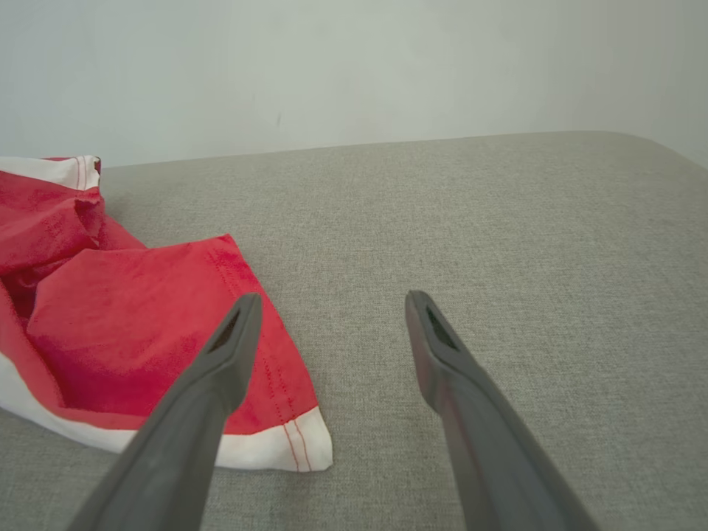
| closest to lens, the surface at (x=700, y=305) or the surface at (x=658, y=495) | surface at (x=658, y=495) |
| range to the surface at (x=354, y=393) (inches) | 6.7 |
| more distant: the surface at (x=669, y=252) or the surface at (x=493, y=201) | surface at (x=493, y=201) |
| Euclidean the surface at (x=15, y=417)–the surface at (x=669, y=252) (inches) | 15.1 |
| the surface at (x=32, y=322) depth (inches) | 6.4 |
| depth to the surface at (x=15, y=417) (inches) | 6.8 |
